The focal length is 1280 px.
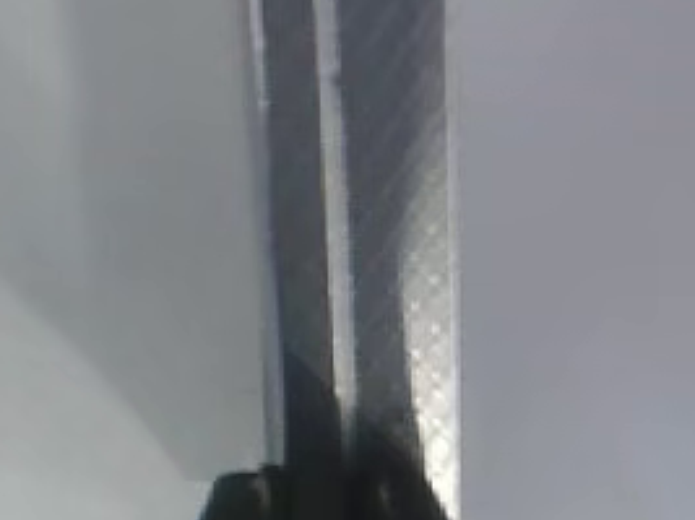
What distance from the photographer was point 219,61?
0.339 feet

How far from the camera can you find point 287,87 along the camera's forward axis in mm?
104

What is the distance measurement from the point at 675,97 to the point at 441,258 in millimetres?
24

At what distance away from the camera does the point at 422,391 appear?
11.6 centimetres

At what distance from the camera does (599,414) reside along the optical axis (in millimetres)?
122

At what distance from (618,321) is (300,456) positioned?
0.031m

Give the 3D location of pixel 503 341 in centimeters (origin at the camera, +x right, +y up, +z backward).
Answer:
(1.4, -0.7, -11.7)

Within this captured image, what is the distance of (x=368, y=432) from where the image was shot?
11.7 centimetres

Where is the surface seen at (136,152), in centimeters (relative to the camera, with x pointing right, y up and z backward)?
(-1.8, 0.9, -10.7)

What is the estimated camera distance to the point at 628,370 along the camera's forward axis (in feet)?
0.394

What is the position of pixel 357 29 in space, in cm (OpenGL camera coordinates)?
(0.1, 1.8, -10.2)

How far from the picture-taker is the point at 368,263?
11.0 cm

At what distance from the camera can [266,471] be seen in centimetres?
11.7

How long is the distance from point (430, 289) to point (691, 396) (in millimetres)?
29

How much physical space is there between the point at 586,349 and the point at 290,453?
29mm

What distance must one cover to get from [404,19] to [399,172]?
0.043ft

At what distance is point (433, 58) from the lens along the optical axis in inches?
4.08
